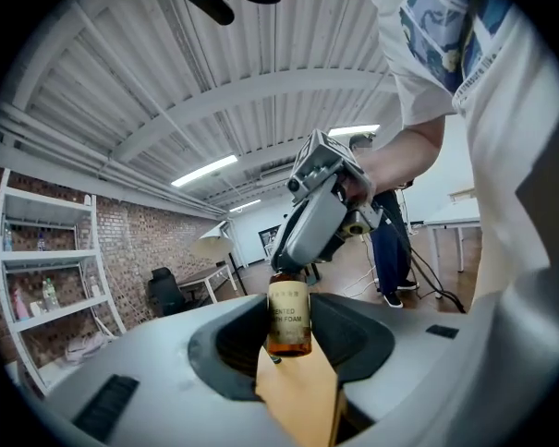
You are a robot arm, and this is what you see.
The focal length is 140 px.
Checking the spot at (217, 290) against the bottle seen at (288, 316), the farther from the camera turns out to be the spot at (217, 290).
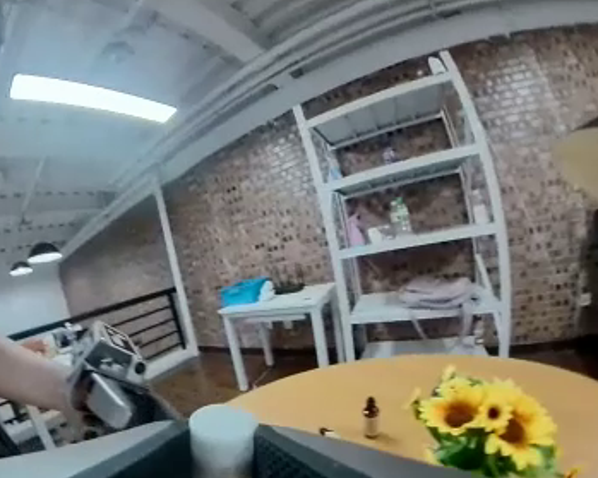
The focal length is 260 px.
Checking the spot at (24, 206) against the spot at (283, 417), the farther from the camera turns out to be the spot at (24, 206).
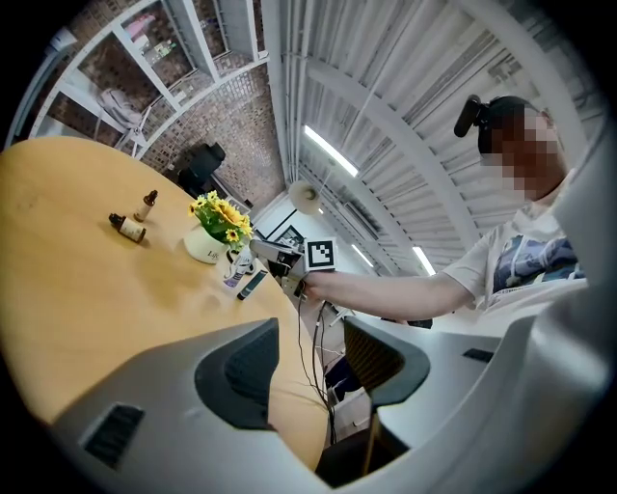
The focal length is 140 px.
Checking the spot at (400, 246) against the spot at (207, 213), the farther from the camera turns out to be the spot at (400, 246).
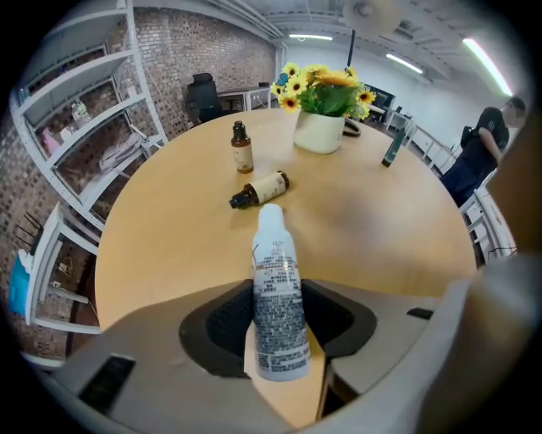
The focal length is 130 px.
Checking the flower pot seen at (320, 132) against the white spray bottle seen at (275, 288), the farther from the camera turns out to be the flower pot.
